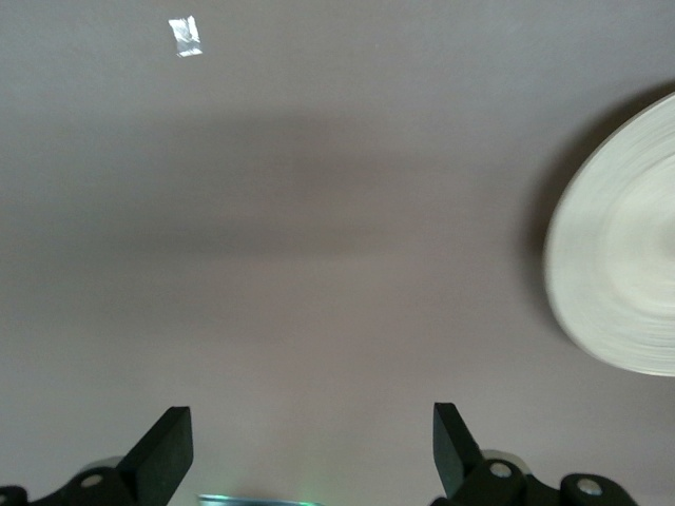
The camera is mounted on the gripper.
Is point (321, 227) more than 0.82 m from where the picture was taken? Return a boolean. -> false
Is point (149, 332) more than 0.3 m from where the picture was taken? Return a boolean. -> true
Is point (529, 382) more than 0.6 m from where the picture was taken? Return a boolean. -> false
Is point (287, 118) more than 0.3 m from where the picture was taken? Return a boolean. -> true
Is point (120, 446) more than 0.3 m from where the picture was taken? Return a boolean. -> true
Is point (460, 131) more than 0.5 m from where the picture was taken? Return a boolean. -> false
